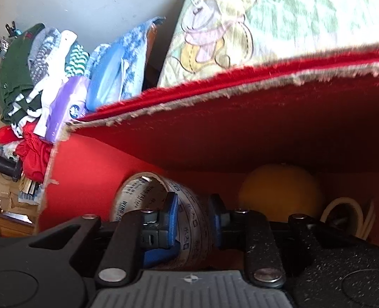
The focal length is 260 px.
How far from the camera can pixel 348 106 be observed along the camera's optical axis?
92 mm

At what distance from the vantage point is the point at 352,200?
0.127 m

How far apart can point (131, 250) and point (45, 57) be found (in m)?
0.634

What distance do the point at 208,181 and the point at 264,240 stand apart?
7.23 inches

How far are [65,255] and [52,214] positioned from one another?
159 millimetres

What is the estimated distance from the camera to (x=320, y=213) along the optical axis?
15.4 centimetres

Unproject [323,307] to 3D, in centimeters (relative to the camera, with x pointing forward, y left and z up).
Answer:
(4.4, -2.8, -3.3)

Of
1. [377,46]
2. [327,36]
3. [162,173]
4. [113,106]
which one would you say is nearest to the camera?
[377,46]

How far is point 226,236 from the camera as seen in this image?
3.83 inches

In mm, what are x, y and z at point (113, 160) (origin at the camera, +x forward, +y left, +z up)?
(249, 73, -7)

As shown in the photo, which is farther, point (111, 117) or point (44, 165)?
point (44, 165)

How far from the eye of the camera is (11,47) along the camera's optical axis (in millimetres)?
540

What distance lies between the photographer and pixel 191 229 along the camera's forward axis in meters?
0.204

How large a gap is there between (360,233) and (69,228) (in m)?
0.146

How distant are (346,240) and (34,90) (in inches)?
25.87

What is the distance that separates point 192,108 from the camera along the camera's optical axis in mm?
124

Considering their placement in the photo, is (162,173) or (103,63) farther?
(103,63)

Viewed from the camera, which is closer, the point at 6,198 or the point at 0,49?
the point at 0,49

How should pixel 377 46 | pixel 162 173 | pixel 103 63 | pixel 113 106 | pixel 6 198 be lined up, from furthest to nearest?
pixel 6 198 → pixel 103 63 → pixel 162 173 → pixel 113 106 → pixel 377 46

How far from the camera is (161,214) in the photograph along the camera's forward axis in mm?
106

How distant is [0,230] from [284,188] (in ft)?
8.481

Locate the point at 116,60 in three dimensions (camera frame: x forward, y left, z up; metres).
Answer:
(0.503, 0.151, 0.190)

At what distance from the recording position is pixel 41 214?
190 millimetres
